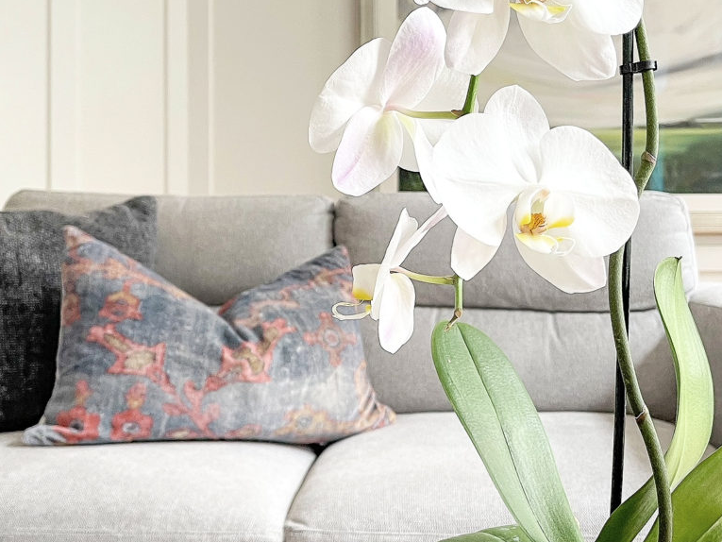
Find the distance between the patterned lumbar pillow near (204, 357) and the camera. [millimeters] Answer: Approx. 2567 millimeters.
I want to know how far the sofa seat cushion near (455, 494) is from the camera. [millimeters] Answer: Approx. 2236 millimeters.
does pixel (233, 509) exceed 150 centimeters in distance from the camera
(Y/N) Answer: Y.
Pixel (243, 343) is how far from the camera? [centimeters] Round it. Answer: Approx. 260 centimeters.
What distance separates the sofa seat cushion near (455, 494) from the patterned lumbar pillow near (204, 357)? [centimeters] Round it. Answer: Approx. 55 centimeters.
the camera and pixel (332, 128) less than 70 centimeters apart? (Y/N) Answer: N.
